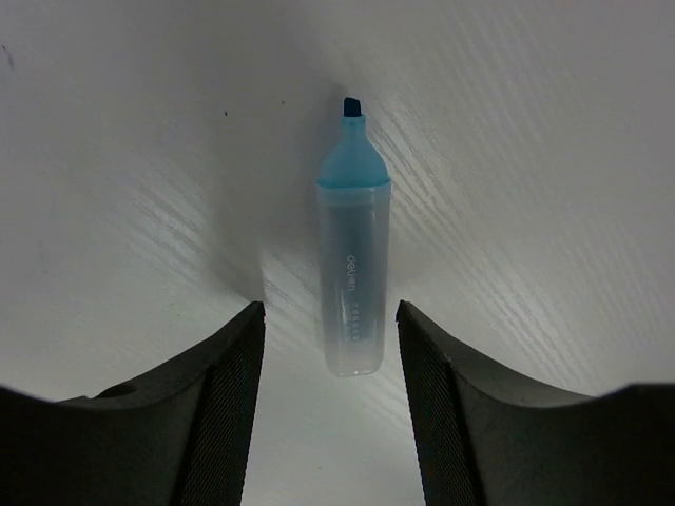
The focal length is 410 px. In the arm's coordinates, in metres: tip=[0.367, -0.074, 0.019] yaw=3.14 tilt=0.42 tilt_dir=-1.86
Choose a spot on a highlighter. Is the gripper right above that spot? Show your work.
Highlighter: at (353, 274)
Going straight down, the gripper lands at: (327, 301)
Gap right in the picture ≈ 0.008 m
Gap up in the picture ≈ 0.014 m
Picture right, in the arm's axes = (cos(yaw), sin(yaw)) = (cos(3.14), sin(3.14)) = (-1.000, 0.002)
Picture up, in the arm's axes = (-sin(yaw), cos(yaw)) = (-0.002, -1.000)
Move = gap right × picture right + gap up × picture up = 0.008 × (-1.000, 0.002) + 0.014 × (-0.002, -1.000) = (-0.008, -0.014) m
Target = tip + move = (0.367, -0.074) + (-0.008, -0.014) = (0.359, -0.088) m
Distance to move = √((-0.008)² + (-0.014)²) = 0.016 m
Lined up (within 0.02 m)? 0.016 < 0.02, so yes
